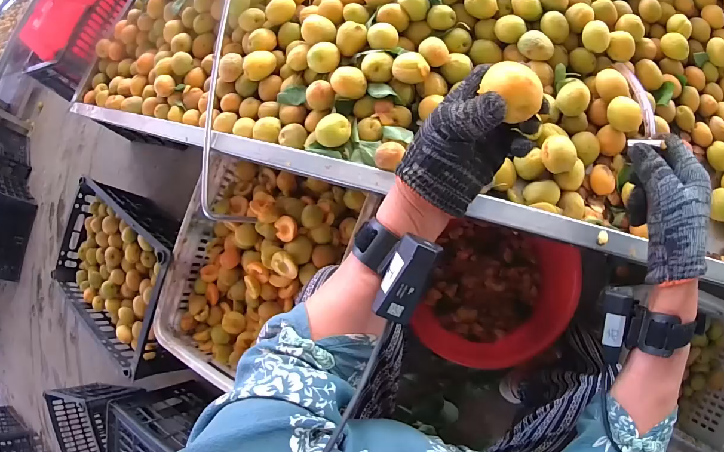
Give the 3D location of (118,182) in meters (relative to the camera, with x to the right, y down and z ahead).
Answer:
(-0.872, -0.138, 1.097)

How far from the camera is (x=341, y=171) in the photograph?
1.380 feet

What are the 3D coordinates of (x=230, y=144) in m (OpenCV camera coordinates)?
(-0.182, -0.109, 0.473)

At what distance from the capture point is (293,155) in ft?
1.443

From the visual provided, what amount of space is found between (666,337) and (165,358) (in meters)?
0.985

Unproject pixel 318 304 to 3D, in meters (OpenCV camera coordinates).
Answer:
(-0.040, 0.071, 0.329)

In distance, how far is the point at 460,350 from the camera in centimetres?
58.0

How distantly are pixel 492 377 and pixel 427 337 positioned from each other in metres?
0.287

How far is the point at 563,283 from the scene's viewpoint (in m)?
0.527

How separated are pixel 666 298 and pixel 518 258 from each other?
1.424ft

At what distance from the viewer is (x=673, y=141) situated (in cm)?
22.4

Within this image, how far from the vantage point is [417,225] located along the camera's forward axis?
0.309 metres

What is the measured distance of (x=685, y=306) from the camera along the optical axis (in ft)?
0.669

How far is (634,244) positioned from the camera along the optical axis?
31.4cm

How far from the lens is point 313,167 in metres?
0.431

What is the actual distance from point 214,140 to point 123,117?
0.821 feet

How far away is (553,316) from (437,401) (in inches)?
13.99

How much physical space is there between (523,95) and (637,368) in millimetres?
257
